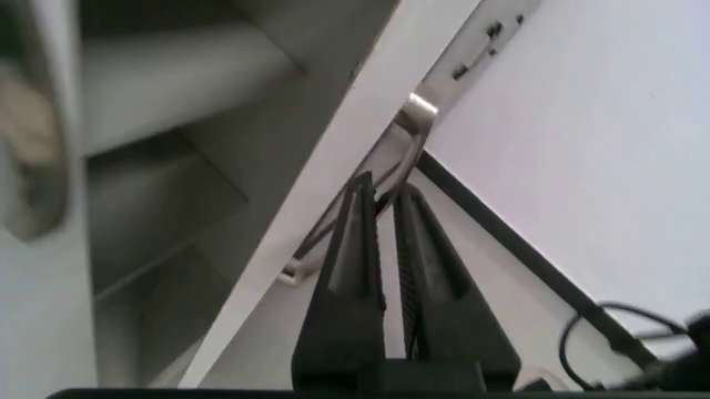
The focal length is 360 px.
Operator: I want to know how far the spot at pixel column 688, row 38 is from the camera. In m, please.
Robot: ~0.618 m
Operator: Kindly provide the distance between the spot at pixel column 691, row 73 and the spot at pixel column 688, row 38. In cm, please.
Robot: ~6.1 cm
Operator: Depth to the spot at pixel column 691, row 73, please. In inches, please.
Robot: ~24.8 in
